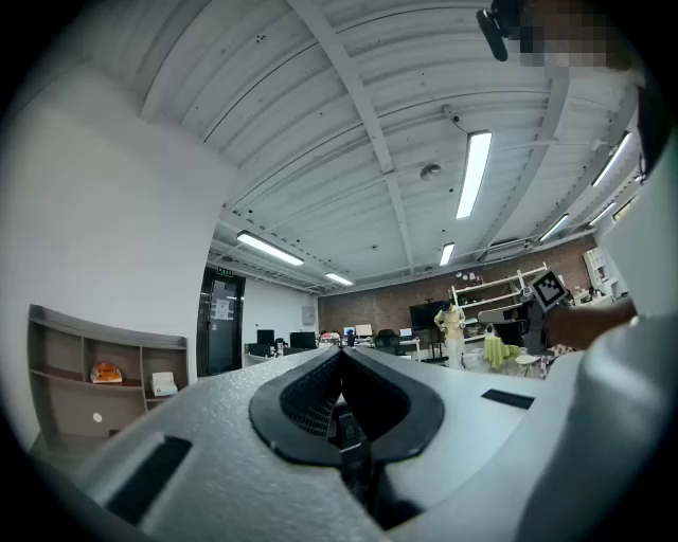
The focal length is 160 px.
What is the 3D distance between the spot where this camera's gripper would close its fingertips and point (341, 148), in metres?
1.699

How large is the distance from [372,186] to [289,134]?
3.538 feet

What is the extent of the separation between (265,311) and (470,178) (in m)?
4.871

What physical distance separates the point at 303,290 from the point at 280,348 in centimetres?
286.3

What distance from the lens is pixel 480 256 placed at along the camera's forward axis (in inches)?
157.61

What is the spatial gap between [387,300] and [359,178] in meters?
4.083

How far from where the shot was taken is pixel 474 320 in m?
3.341

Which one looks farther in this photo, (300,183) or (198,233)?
(300,183)

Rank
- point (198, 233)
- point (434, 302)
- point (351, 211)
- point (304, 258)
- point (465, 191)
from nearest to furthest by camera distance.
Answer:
point (198, 233) < point (465, 191) < point (351, 211) < point (304, 258) < point (434, 302)

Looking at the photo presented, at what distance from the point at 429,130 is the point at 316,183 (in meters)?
1.291

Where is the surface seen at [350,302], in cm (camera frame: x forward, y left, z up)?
(544.8, -37.7, -115.2)

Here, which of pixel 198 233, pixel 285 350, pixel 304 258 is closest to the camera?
pixel 198 233

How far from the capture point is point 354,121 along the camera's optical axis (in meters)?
1.053

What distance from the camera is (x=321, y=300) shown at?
594.2 centimetres

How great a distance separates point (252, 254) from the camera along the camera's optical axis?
2.933 meters

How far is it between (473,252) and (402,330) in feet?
9.635

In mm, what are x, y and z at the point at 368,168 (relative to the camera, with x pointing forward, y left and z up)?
(1539, -310, 1076)

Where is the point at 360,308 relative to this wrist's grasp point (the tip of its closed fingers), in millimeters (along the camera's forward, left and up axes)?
(5123, -711, -1274)

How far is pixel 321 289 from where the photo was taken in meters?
5.761

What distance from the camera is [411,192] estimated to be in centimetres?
186.5

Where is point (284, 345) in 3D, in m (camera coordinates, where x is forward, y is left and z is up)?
(3.011, 1.124, -1.578)

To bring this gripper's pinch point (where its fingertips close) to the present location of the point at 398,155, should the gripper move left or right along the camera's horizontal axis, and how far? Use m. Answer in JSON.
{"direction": "right", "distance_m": 0.600}

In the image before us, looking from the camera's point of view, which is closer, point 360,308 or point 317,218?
point 317,218

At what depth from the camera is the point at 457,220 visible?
2442 millimetres

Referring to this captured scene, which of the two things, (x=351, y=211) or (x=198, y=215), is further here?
(x=351, y=211)

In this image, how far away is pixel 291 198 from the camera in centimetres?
186.8

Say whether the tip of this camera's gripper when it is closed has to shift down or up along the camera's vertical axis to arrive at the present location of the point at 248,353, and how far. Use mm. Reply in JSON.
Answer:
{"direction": "down", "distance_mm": 1939}
